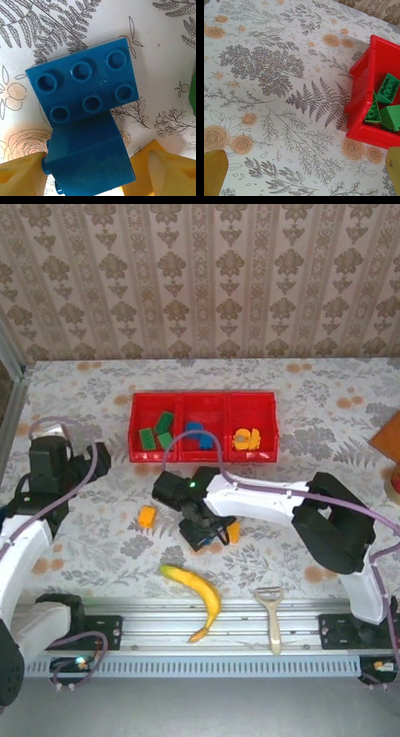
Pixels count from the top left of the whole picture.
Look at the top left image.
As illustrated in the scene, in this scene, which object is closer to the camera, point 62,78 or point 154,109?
point 62,78

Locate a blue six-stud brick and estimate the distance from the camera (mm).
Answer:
(83, 92), 74 mm

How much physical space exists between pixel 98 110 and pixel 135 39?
0.153 feet

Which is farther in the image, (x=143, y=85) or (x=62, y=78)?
(x=143, y=85)

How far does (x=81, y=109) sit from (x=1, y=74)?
1.96 inches

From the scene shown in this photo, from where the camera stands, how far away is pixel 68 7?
0.080 m

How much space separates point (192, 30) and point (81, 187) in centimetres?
10.7

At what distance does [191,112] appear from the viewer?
11.4 centimetres

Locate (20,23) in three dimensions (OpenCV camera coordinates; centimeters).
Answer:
(-3.9, -3.8, 7.9)

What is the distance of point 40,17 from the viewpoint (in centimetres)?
7.9

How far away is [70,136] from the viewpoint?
8.3 cm

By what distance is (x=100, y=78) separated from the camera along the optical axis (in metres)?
0.073

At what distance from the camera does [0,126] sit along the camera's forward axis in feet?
0.318

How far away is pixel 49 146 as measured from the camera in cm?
8.1

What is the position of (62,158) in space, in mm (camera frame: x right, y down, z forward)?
(-16, 28, 73)

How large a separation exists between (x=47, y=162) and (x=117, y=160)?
3.3 centimetres

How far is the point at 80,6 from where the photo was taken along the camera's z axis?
0.080m
